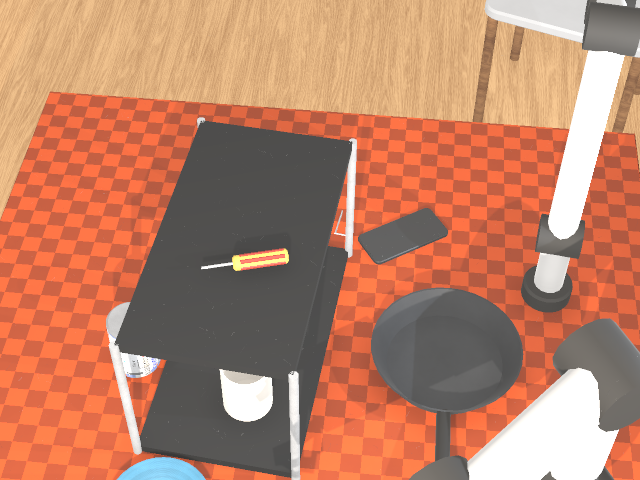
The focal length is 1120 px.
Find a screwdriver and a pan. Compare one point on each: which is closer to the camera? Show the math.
Screwdriver: pixel (256, 260), depth ≈ 155.1 cm
Pan: pixel (446, 354), depth ≈ 180.2 cm
Depths: 155.1 < 180.2
Closer to the camera: screwdriver
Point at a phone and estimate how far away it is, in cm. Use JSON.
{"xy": [402, 236], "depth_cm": 196.1}
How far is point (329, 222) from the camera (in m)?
1.626
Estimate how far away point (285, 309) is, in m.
1.521
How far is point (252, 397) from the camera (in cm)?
165.7
